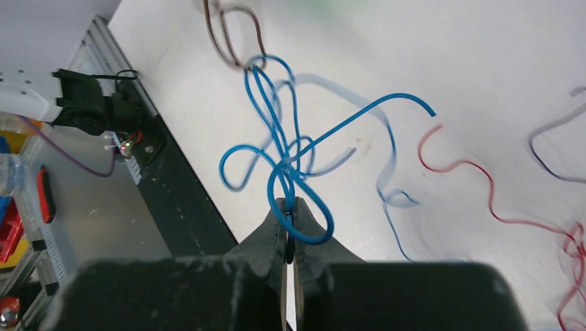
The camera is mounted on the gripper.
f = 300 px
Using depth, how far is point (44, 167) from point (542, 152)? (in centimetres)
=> About 101.1 centimetres.
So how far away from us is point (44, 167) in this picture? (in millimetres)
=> I'd estimate 769 millimetres.
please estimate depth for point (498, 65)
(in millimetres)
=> It's 299 millimetres away.
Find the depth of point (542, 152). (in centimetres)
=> I'd estimate 27.8 centimetres.
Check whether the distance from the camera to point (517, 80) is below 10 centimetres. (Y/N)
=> N
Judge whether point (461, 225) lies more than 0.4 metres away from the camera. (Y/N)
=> N
